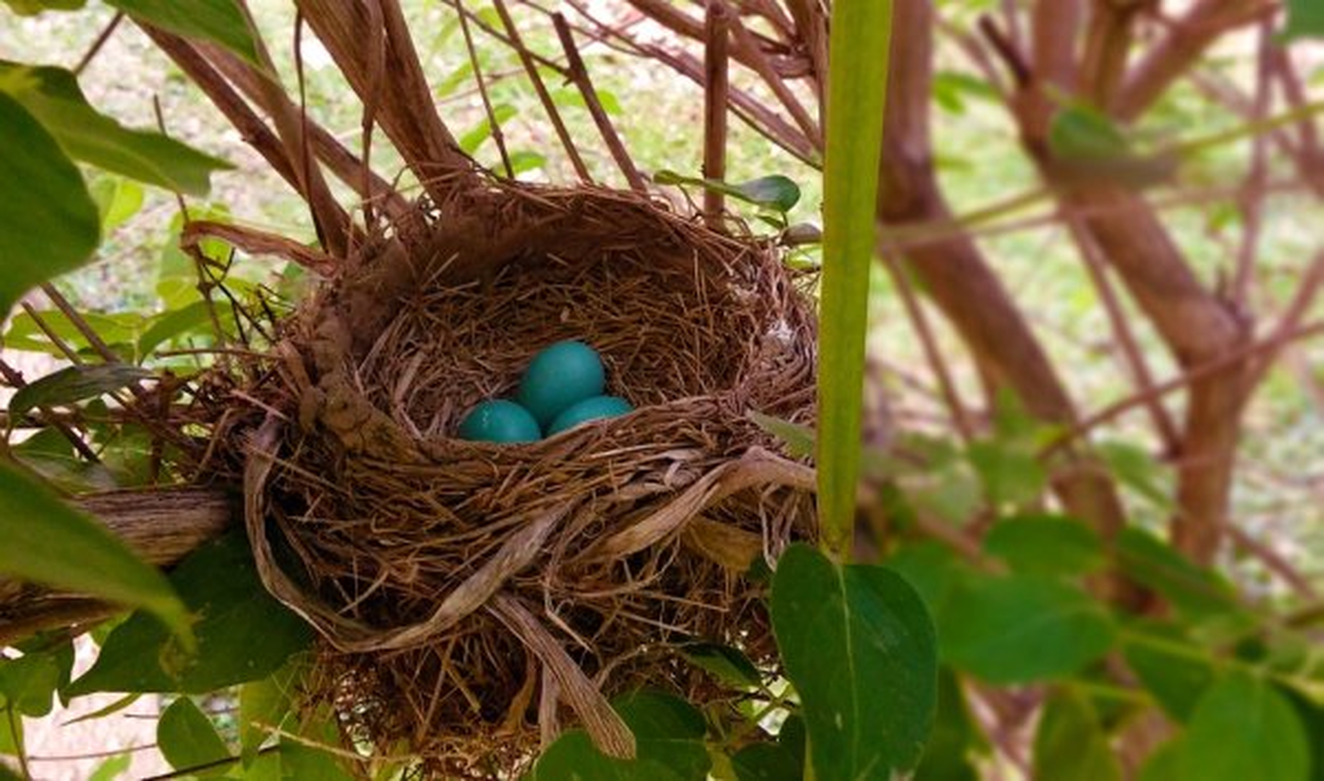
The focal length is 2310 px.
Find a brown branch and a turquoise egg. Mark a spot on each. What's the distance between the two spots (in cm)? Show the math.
Brown branch: pixel (596, 104), depth ≈ 63.4 cm
Turquoise egg: pixel (561, 380), depth ≈ 74.3 cm
Offset across the image ≈ 7.7 cm
Depth offset = 74.3 - 63.4 = 10.9 cm
Straight-line distance = sqrt(offset across the image^2 + depth offset^2) = sqrt(7.7^2 + 10.9^2) = 13.3 cm
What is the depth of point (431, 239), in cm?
67.1
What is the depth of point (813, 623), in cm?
48.4
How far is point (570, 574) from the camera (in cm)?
55.7
